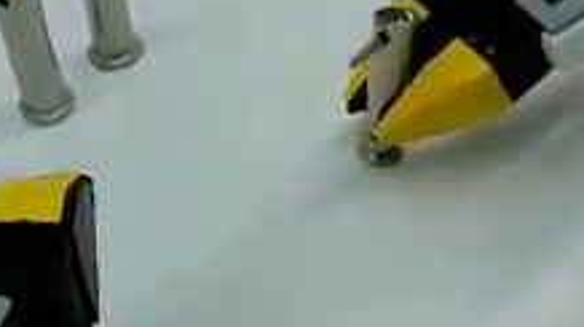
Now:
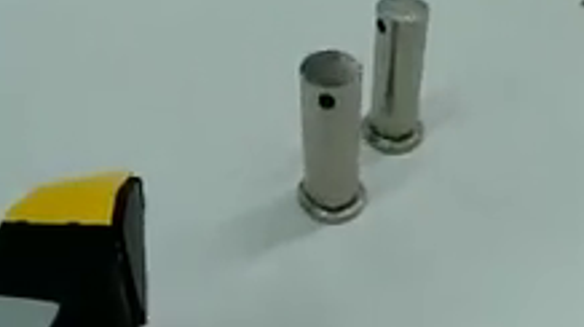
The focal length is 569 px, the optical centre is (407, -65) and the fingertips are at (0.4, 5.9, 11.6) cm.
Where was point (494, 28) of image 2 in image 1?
out of view
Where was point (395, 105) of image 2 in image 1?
[106, 23]
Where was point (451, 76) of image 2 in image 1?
[188, 6]
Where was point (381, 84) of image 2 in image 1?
[92, 2]
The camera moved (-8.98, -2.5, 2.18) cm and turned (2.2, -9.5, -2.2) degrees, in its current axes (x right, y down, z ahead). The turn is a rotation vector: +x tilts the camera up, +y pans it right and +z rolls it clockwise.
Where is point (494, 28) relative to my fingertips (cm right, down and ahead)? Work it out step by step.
Same point in image 1: out of view, so can't triangulate
Estimated depth ≈ 31.5 cm
Right of the camera = (x − centre x) × depth ÷ focal length = (494 − 407) × 31.5 ÷ 569 = 4.8 cm
Down from the camera = (y − centre y) × depth ÷ focal length = (28 − (-65)) × 31.5 ÷ 569 = 5.1 cm
Offset = (right, down, depth) − fingertips = (4.8, 5.1, 31.5) − (0.4, 5.9, 11.6) = (4.4, -0.8, 19.9) cm
Between the fingers? no
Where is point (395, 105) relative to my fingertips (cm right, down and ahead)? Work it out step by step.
Same point in image 1: (106, 23)
Lens distortion: too large to triangulate
Estimated depth ≈ 21.7 cm
Right of the camera ≈ -0.5 cm
Down from the camera ≈ 6.7 cm
Offset = (right, down, depth) − fingertips = (-0.5, 6.7, 21.7) − (0.4, 5.9, 11.6) = (-0.9, 0.8, 10.1) cm
Between the fingers? no
